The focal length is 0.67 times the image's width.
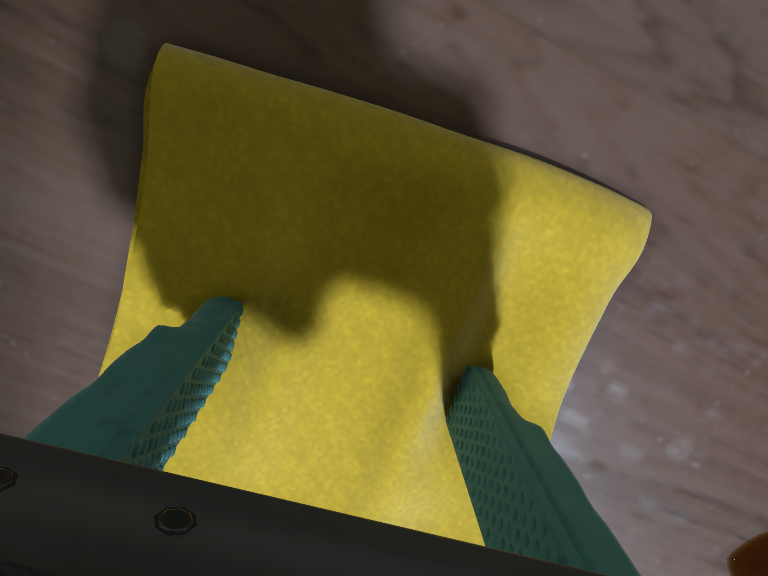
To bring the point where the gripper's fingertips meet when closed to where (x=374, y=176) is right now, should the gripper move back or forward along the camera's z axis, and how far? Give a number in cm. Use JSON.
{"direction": "back", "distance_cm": 2.2}

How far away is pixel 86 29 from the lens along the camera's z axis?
0.157 metres

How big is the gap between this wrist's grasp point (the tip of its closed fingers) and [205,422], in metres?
0.055

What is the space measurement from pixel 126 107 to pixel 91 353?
0.084 meters

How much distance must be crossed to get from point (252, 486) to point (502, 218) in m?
0.129

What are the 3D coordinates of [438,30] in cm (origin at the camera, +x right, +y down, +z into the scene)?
(1.7, -7.9, 16.2)

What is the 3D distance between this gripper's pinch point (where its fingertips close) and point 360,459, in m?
0.037

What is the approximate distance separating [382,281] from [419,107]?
0.057m

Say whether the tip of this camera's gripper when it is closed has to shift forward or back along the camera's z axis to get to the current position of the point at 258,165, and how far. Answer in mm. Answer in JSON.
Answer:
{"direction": "back", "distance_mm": 22}

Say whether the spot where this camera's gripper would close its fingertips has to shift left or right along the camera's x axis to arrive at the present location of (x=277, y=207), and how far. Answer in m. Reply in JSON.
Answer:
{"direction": "left", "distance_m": 0.022}

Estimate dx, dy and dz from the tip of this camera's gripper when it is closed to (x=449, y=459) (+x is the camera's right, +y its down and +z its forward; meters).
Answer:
(0.037, 0.037, 0.010)

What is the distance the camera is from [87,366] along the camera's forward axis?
0.183m

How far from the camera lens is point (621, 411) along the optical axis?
0.197 m

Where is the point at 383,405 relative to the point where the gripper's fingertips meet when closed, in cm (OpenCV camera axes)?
(1.2, 1.5, 0.1)

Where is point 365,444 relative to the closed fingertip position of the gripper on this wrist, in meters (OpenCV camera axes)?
(0.006, 0.030, 0.006)

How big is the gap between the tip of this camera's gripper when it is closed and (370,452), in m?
0.034

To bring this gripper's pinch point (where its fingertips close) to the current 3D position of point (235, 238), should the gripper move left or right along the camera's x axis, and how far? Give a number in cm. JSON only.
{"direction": "left", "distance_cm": 3.6}

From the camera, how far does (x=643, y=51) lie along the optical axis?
166 millimetres

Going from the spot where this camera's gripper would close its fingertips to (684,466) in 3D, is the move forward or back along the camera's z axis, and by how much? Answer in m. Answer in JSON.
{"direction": "forward", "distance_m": 0.021}

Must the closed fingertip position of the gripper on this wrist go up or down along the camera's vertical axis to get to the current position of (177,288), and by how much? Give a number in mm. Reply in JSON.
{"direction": "up", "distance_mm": 27}
